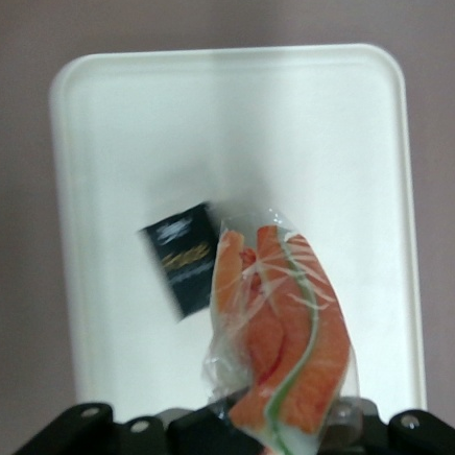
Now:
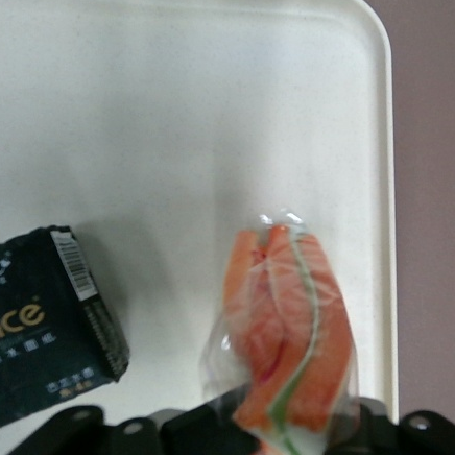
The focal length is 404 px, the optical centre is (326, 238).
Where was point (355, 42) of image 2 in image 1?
[377, 76]
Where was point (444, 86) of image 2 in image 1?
[440, 99]
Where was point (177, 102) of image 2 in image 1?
[266, 124]
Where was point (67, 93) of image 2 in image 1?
[201, 124]
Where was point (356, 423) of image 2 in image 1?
on the gripper
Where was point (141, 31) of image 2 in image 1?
[243, 82]
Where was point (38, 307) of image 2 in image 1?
[202, 246]
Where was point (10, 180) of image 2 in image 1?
[172, 178]
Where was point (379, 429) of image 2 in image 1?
on the gripper
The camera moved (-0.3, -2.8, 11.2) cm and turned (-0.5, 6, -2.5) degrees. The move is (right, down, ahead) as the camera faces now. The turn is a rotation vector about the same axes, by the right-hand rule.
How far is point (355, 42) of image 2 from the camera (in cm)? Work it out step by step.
Match in image 1: (377, 76)
Lens distortion: small
With the camera's turn undone = (377, 76) rotated by (0.5, -6, 2.5) degrees = (342, 75)
Shift in y = 75 - 42 = 33 px
Pixels from centre = 75 - 238 = -163 px
Depth = (focal length · move down - pixels from centre · move ahead) / shift = (404 · (-2.8) - (-163) · 11.2) / 33 = (-1131.2 - (-1825.6)) / 33 = 694.4 / 33 = 21.0 cm
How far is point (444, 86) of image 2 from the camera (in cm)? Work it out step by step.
Match in image 1: (440, 99)
Lens distortion: small
With the camera's turn undone = (440, 99) rotated by (0.5, -6, 2.5) degrees = (402, 103)
Shift in x = 402 - 444 = -42 px
Pixels from centre = 402 - 326 = 76 px
Depth = (focal length · move right - pixels from centre · move ahead) / shift = (404 · (-0.3) - 76 · 11.2) / (-42) = (-121.2 - 851.2) / (-42) = -972.4 / (-42) = 23.2 cm
